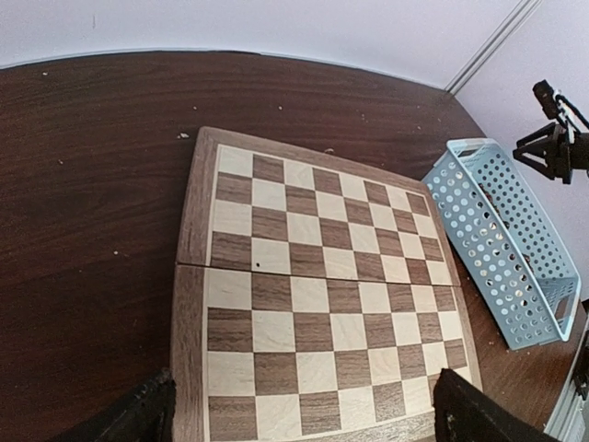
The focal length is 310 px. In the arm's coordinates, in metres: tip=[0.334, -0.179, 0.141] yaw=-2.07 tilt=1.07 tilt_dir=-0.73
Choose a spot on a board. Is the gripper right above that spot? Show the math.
Board: pixel (319, 321)
Spot straight below the gripper: (241, 400)
Error right in the image ≈ 0.055 m
Error up in the image ≈ 0.061 m
Image right, in the arm's axes = (cos(yaw), sin(yaw)) = (cos(-2.07), sin(-2.07)) = (-0.479, -0.878)
Image up, in the arm's axes = (-sin(yaw), cos(yaw)) = (0.878, -0.479)
Move = error right * image right + error up * image up = 0.055 * (-0.479, -0.878) + 0.061 * (0.878, -0.479) = (0.027, -0.078) m
Target = tip + move = (0.334, -0.179) + (0.027, -0.078) = (0.361, -0.257) m
Distance to move = sqrt(0.027^2 + (-0.078)^2) = 0.083 m
Lined up (within 0.02 m)? 0.083 >= 0.02, so no
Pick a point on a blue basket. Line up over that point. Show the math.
Blue basket: pixel (532, 304)
Spot straight below the gripper: (241, 400)
Error right in the image ≈ 0.322 m
Error up in the image ≈ 0.086 m
Image right, in the arm's axes = (cos(yaw), sin(yaw)) = (cos(-2.07), sin(-2.07)) = (-0.479, -0.878)
Image up, in the arm's axes = (-sin(yaw), cos(yaw)) = (0.878, -0.479)
Move = error right * image right + error up * image up = 0.322 * (-0.479, -0.878) + 0.086 * (0.878, -0.479) = (-0.079, -0.324) m
Target = tip + move = (0.334, -0.179) + (-0.079, -0.324) = (0.255, -0.503) m
Distance to move = sqrt((-0.079)^2 + (-0.324)^2) = 0.333 m
Lined up to begin with (within 0.02 m)? 0.333 >= 0.02, so no
